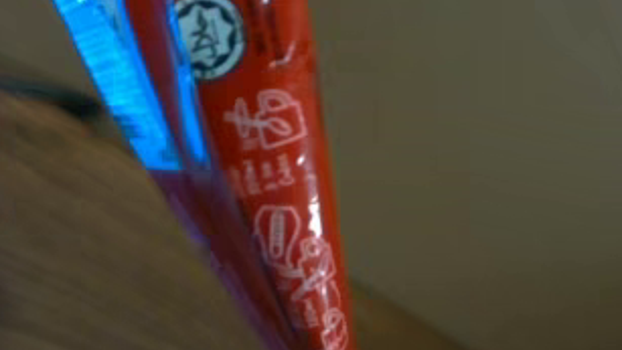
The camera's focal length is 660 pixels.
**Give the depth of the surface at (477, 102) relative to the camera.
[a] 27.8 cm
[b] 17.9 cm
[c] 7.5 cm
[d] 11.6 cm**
a

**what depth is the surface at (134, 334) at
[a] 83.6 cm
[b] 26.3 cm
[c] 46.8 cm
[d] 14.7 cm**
b

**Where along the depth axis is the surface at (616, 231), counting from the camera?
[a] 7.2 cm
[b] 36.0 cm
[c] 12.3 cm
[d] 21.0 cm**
b

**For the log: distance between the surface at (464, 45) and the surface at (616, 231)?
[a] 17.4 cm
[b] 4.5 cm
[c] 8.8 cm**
a

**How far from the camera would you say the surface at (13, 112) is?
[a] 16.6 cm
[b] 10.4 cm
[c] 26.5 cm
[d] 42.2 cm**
c

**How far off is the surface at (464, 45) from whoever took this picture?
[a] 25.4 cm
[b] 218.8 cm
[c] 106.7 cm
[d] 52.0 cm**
a

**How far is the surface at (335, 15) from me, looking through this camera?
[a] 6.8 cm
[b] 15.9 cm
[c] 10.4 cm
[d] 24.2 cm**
d

